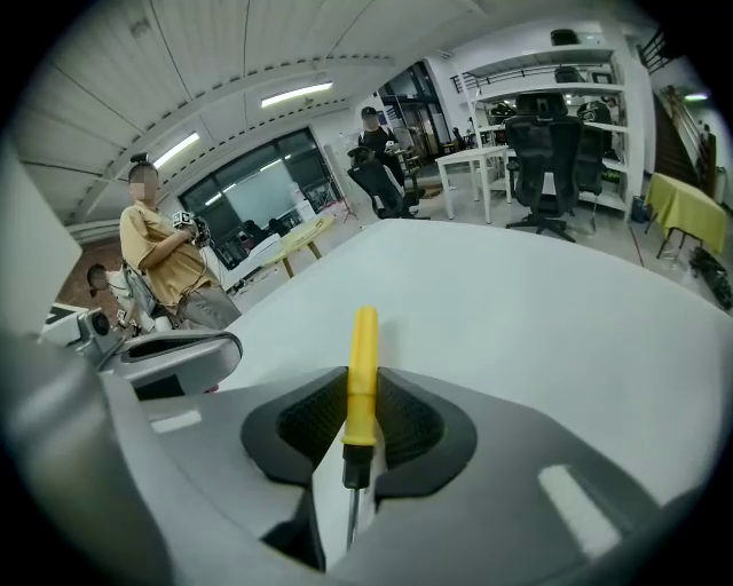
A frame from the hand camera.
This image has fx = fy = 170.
I'd like the distance from the camera to the yellow handle seen at (362, 364). Answer in inches. Return JSON.
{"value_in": 4.0}
I'd like the distance from the camera to the spot at pixel (451, 295). Answer in inches. Return JSON.
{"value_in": 6.0}
I'd like the distance from the camera to the spot at pixel (388, 285). Answer in inches. Return JSON.
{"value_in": 7.9}
I'd like the distance from the camera to the spot at pixel (375, 250). Answer in inches. Return JSON.
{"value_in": 11.3}
I'd like the distance from the camera to the spot at pixel (305, 180). Answer in inches. Return JSON.
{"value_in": 160.9}
I'd like the distance from the camera to the spot at pixel (289, 166). Answer in inches. Return JSON.
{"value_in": 149.1}
What's the camera's distance to the spot at pixel (428, 253) in inches? Return JSON.
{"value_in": 8.5}
